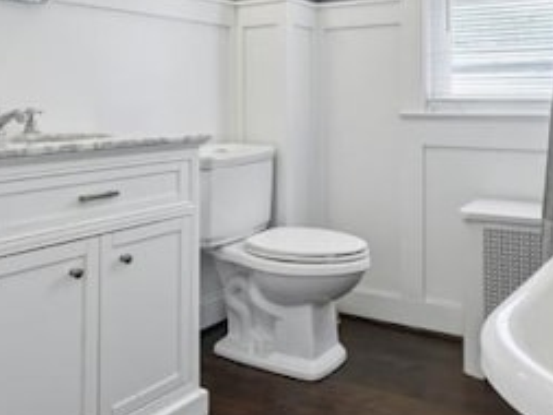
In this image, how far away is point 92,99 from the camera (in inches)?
92.2

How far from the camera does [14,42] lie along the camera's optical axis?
6.76 feet

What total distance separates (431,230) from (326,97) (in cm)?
81

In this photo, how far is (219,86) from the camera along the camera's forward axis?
2.88m

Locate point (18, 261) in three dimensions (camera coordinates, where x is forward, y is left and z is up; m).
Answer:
(1.56, 0.58, -0.11)

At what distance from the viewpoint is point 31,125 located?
79.5 inches

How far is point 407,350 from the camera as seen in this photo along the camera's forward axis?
8.56 ft

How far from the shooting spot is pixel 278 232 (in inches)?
99.0

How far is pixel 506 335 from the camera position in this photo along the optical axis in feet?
3.50

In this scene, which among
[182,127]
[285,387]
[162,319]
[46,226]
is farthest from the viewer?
[182,127]

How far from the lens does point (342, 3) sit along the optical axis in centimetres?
283

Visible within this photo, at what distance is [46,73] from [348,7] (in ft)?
4.48

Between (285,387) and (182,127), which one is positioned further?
(182,127)

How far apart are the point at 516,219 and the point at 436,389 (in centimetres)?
66

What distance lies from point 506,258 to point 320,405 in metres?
0.82

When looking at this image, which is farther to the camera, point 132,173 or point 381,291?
point 381,291

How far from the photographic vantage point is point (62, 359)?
66.5 inches

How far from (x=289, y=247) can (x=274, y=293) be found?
18 centimetres

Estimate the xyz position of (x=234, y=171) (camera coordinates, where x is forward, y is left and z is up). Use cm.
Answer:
(257, 16, 16)

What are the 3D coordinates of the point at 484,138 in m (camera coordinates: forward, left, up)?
(2.52, -0.88, 0.29)

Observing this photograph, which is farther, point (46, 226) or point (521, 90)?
point (521, 90)

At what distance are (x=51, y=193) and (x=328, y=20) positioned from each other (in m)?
1.73

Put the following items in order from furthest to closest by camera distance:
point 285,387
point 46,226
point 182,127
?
point 182,127 → point 285,387 → point 46,226
